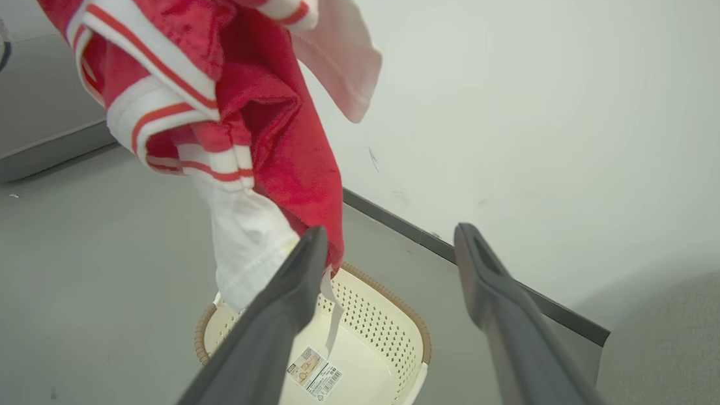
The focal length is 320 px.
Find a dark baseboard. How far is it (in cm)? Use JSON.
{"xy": [427, 239], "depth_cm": 73.1}
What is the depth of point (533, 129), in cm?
47.2
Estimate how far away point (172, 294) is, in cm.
60.6
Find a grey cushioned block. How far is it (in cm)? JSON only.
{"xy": [694, 379], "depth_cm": 28.8}
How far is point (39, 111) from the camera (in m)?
0.70
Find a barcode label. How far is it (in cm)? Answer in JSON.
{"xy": [314, 373], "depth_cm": 53.1}
